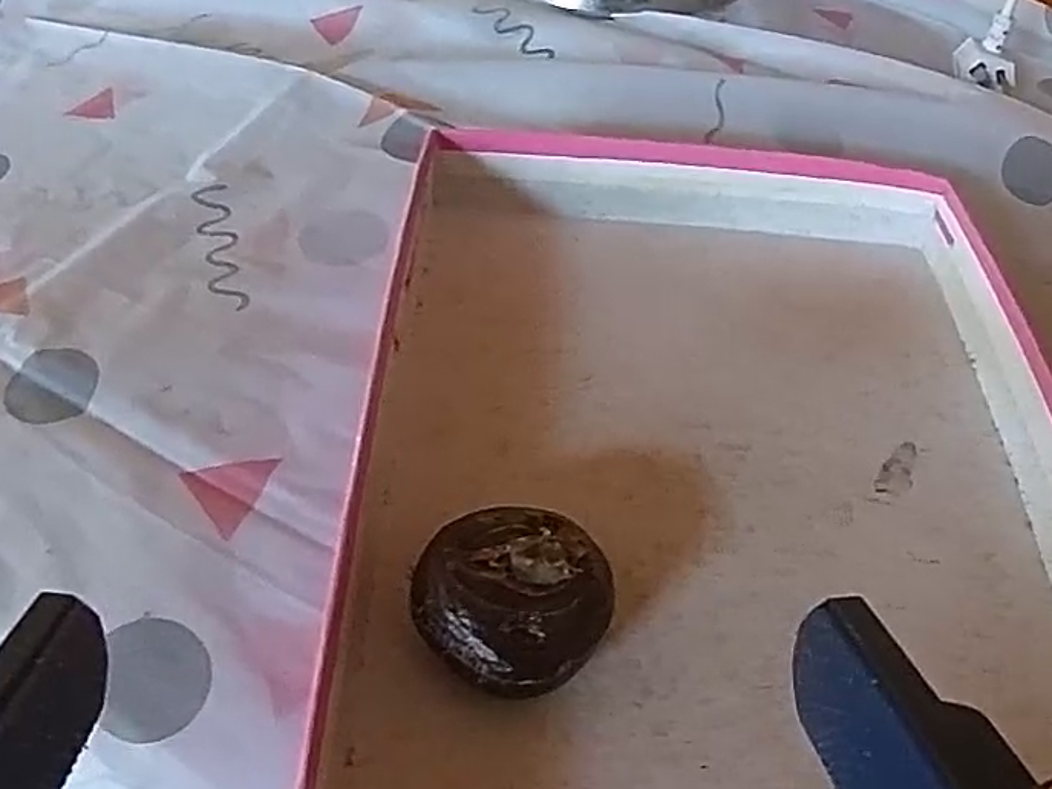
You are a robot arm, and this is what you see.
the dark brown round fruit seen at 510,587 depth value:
18.7 cm
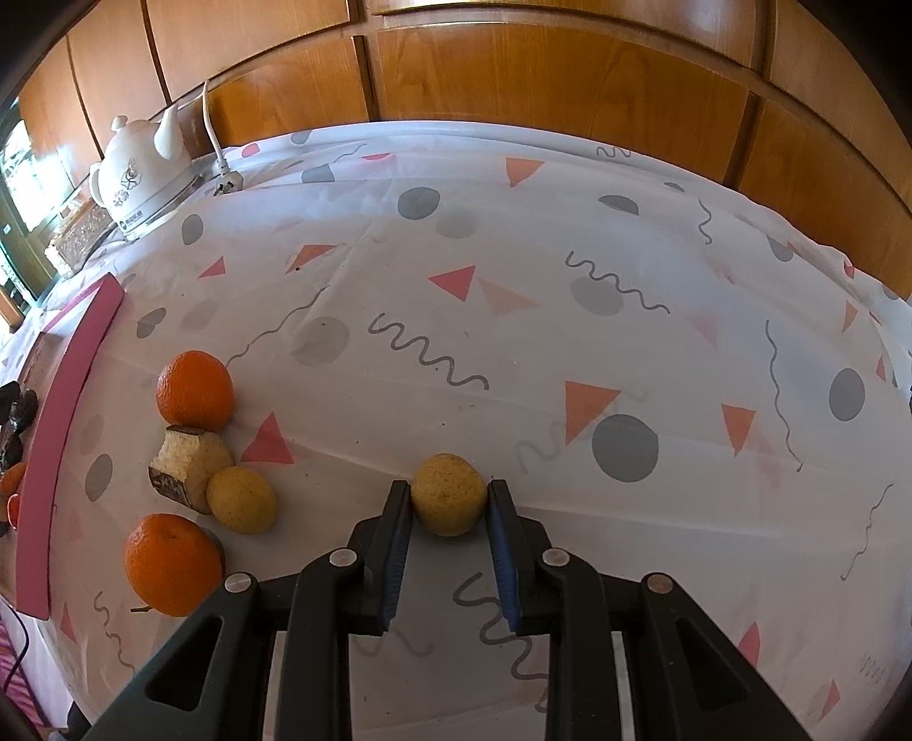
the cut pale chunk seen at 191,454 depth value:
10.4 cm
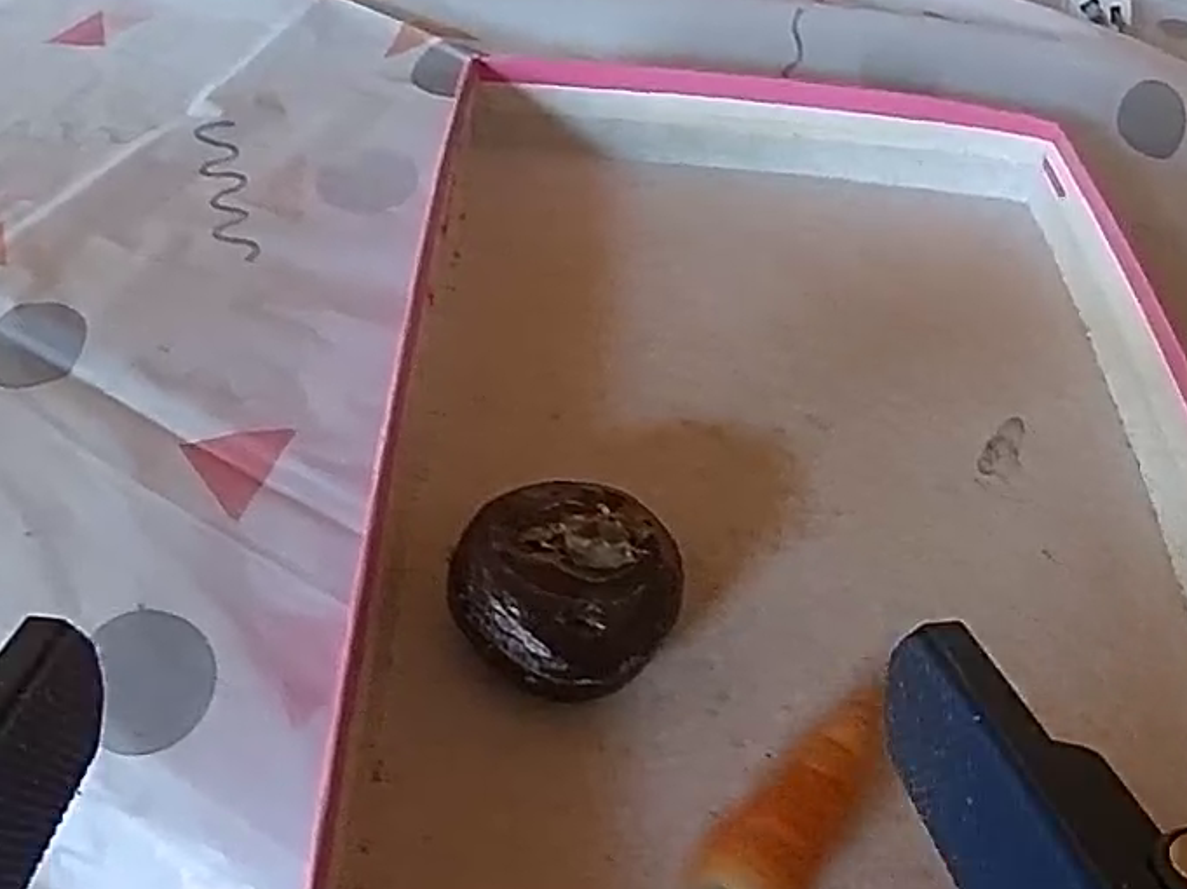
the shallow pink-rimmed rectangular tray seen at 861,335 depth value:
26.4 cm
